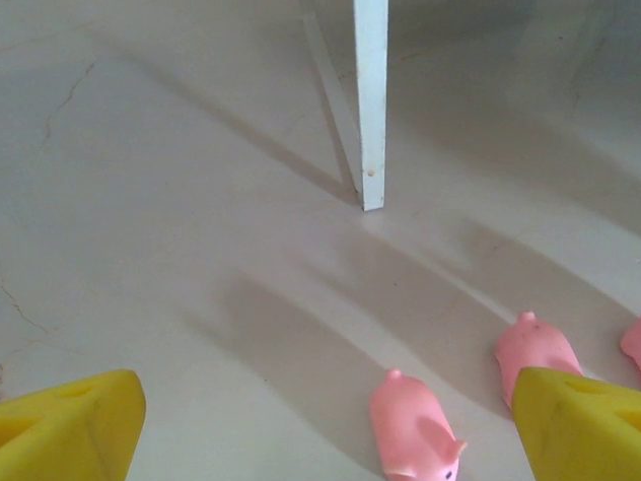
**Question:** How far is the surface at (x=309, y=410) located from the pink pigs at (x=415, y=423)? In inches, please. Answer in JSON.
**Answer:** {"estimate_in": 2.0}

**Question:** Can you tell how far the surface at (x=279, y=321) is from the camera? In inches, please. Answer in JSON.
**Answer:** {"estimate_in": 7.9}

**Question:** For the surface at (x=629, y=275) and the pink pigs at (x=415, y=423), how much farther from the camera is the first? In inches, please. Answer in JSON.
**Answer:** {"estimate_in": 1.9}

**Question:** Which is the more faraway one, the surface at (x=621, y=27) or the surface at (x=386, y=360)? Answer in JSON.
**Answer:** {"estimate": "surface at (x=621, y=27)"}

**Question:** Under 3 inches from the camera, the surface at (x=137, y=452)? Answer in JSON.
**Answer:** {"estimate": false}

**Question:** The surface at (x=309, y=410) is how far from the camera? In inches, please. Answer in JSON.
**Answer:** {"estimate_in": 7.1}

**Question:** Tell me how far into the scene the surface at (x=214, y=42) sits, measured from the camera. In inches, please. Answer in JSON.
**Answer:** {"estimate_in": 12.9}

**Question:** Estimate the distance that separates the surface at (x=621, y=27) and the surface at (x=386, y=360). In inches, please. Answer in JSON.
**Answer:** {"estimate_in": 11.9}

